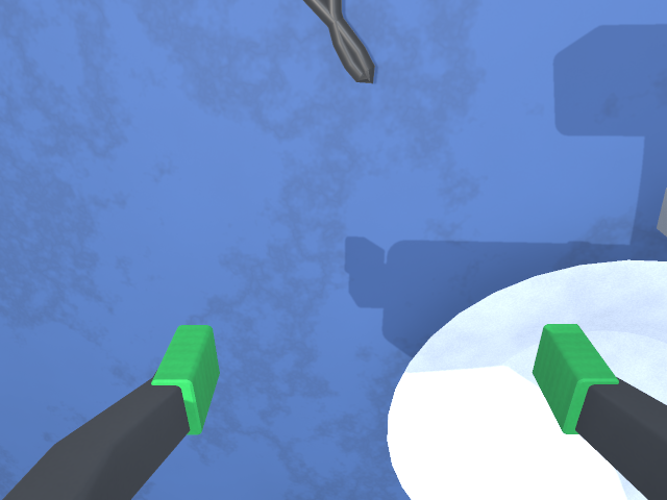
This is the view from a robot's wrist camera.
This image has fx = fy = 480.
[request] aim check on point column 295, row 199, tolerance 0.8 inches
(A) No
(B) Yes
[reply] A
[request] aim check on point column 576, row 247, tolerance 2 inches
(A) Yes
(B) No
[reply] B
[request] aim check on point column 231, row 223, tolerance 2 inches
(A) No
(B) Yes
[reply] A
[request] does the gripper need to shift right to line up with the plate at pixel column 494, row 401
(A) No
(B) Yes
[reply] B
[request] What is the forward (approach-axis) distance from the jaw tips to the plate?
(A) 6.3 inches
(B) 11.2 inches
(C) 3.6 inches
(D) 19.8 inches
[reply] C
